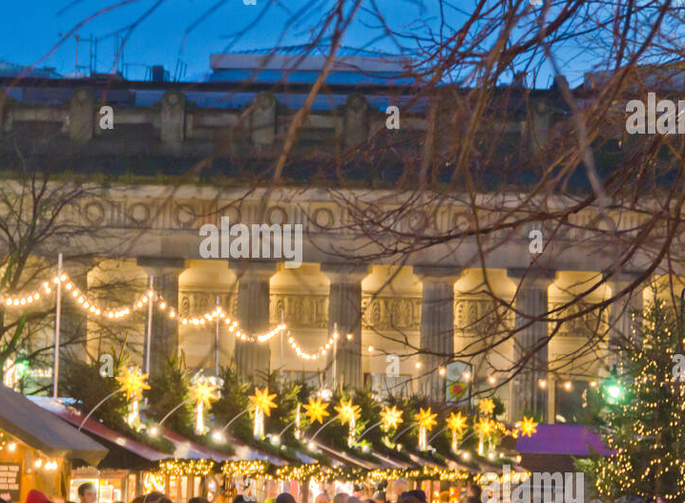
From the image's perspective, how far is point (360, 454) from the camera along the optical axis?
133 feet

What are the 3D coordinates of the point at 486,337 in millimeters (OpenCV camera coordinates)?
(483, 290, 5263)

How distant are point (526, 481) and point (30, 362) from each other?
45.4 feet

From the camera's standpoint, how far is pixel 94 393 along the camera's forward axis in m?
26.4

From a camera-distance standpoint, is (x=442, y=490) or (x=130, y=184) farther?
(x=130, y=184)

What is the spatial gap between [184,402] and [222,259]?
39115 millimetres

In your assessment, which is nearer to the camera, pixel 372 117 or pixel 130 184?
pixel 372 117

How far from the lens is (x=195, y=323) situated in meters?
44.3

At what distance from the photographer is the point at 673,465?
1237 inches

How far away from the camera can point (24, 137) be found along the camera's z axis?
173 ft

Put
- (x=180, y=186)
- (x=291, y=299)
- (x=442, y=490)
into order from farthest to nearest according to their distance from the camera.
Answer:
(x=291, y=299) > (x=442, y=490) > (x=180, y=186)

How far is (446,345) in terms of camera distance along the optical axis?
5337 cm

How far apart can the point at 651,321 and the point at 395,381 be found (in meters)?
37.1

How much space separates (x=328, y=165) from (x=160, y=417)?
76.7 feet

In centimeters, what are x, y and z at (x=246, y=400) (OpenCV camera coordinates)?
(-203, 316, 3284)

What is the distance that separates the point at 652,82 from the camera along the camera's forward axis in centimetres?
786

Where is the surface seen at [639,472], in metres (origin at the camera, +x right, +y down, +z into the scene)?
(6.05, 4.52, 32.00)

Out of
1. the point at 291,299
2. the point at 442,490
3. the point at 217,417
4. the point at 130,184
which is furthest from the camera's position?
the point at 291,299

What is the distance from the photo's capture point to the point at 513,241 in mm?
5626

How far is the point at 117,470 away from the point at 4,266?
2025 cm

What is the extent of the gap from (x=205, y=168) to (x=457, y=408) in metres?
44.5

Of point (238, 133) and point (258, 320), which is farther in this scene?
point (258, 320)

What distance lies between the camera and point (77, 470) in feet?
83.9
